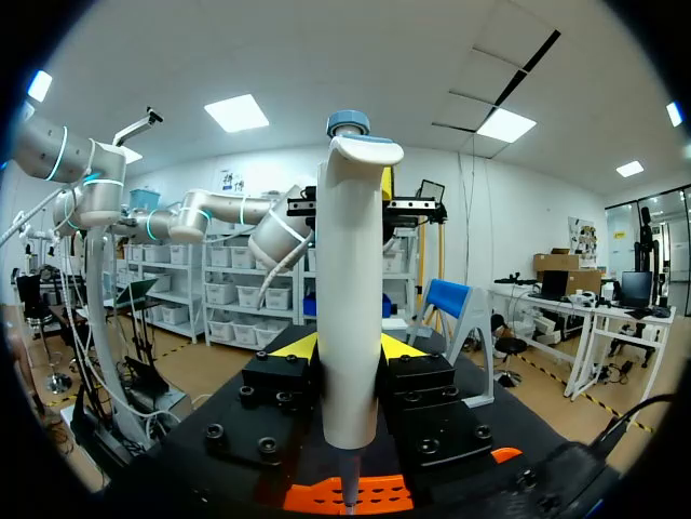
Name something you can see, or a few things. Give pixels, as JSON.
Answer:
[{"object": "pipette", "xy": [348, 270]}]

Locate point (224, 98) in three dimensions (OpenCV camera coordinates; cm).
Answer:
(-128.2, -156.2, 165.8)

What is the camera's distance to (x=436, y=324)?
2247 mm

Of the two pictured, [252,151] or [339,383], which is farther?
[252,151]

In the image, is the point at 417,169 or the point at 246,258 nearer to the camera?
the point at 246,258

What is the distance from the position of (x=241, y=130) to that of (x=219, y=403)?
2.901 meters

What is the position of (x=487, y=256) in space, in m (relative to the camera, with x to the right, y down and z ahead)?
(1.857, 0.053, 2.688)

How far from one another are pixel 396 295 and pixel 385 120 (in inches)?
80.93

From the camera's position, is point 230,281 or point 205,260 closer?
point 205,260

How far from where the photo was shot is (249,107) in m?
1.836

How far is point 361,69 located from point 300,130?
1.220 m

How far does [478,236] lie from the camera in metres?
2.707

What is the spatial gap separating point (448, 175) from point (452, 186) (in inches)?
6.33

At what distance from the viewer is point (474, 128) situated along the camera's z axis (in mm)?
2105

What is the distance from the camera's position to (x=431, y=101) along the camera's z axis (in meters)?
1.794

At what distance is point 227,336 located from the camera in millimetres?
2158

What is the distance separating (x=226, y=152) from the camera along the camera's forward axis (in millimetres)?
2833

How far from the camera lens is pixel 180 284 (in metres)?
2.707
